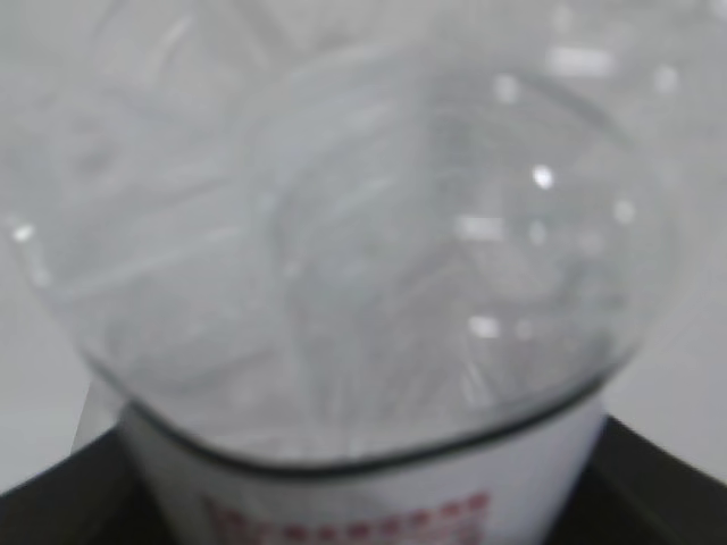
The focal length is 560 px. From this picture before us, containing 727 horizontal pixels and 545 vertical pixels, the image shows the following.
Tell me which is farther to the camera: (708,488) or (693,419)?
(693,419)

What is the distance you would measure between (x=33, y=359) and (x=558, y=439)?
0.35 m

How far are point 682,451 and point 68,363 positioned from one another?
1.204 feet

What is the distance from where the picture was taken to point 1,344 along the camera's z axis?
1.064ft

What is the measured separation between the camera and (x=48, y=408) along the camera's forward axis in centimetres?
36.0

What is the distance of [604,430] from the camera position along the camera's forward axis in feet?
0.28

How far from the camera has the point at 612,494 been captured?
0.223ft

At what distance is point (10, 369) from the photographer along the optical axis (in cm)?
33.1

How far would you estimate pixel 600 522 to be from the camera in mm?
69

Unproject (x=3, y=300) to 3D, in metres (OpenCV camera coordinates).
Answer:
(-0.208, 0.028, 0.323)

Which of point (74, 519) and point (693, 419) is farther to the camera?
point (693, 419)

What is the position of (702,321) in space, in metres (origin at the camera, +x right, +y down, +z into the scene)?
(0.171, 0.036, 0.287)

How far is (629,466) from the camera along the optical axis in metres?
0.07

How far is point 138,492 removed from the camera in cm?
6.9

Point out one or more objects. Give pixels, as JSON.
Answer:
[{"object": "blurred clear bottle", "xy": [353, 227]}]
